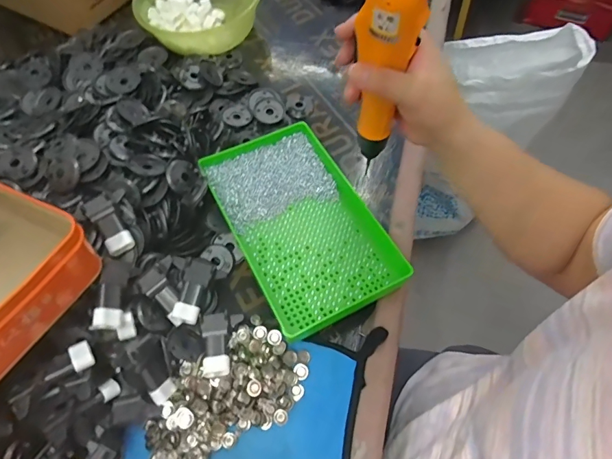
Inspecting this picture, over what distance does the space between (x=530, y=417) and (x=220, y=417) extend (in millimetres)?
266

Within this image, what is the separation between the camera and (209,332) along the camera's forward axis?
0.412 metres

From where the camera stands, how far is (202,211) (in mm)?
475

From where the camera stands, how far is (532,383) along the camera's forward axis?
298 millimetres

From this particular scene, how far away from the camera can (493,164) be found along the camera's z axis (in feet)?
1.147

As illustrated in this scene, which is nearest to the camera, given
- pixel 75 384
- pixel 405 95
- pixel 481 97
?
pixel 405 95

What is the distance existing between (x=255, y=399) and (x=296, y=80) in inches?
17.92

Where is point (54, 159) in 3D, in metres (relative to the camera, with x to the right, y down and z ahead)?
(-0.275, -0.077, 0.444)

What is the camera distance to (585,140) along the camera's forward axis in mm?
1540

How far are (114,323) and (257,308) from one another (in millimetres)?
144

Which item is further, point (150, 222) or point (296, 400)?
point (150, 222)

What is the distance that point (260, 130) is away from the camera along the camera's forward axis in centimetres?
55.4

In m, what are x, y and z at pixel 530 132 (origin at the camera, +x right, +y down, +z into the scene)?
(0.468, -0.202, 0.845)

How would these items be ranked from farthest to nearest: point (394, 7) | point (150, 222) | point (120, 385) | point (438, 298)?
point (438, 298), point (150, 222), point (120, 385), point (394, 7)

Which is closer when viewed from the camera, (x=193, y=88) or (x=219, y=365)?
(x=219, y=365)

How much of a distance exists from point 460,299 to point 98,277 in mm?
871

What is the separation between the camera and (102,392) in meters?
0.377

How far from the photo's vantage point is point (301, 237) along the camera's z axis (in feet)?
1.525

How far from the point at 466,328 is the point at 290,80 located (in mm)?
721

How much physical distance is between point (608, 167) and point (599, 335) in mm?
1701

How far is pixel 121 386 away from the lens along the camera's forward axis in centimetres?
39.0

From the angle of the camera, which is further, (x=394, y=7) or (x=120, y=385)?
(x=120, y=385)

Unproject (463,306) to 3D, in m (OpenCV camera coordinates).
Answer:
(0.390, 0.191, 1.006)
